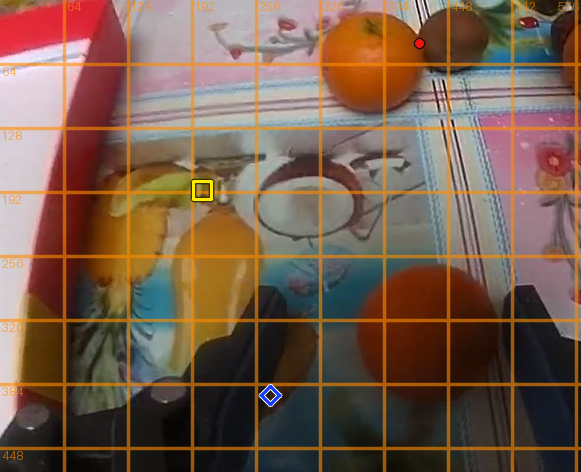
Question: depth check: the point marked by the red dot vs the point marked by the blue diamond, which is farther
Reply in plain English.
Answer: The point marked by the red dot is more distant.

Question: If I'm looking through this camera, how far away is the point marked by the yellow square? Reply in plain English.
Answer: The camera is 16.0cm from the point marked by the yellow square.

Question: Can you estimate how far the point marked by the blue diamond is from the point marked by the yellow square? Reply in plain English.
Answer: Around 7.0cm.

